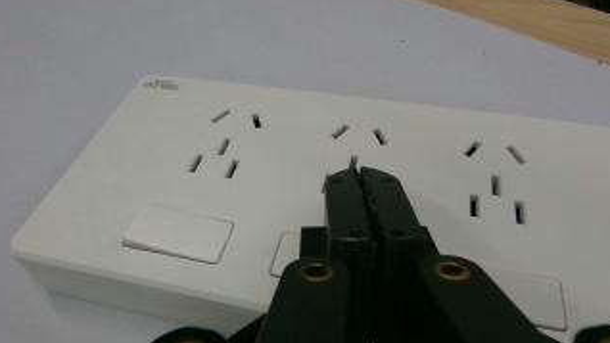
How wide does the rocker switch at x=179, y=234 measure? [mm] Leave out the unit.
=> 13
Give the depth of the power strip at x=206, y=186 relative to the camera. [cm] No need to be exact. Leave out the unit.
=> 13
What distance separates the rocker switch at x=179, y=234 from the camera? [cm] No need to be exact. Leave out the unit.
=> 12
